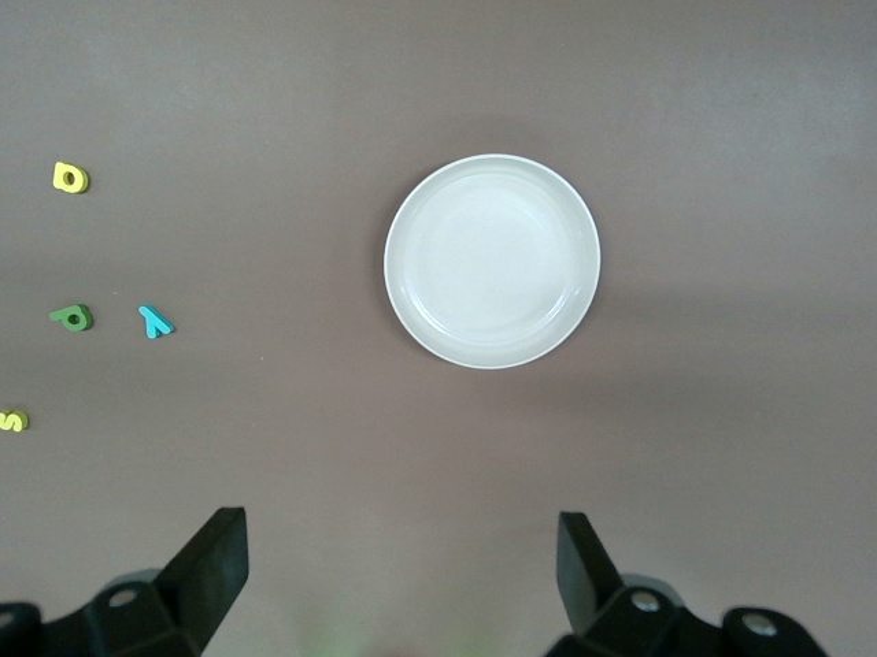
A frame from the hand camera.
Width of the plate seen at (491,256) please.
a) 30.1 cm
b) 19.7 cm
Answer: b
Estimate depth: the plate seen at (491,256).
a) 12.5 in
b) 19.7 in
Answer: b
